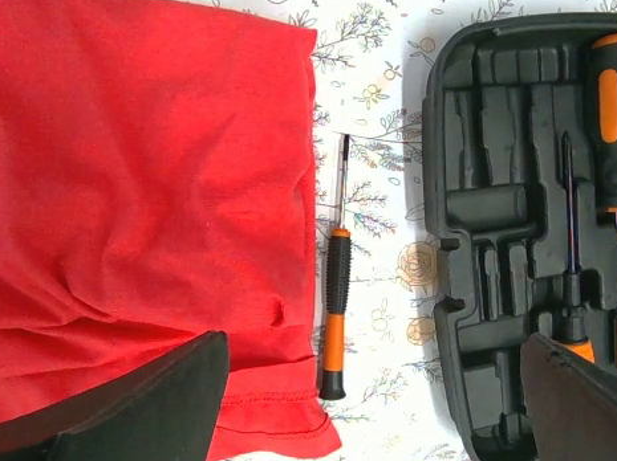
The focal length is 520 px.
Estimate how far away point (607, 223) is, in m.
0.307
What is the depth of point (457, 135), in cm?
26.8
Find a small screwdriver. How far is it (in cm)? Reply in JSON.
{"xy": [339, 252], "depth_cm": 27.5}
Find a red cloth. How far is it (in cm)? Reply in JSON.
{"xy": [136, 159], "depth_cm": 22.9}
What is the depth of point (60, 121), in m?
0.221
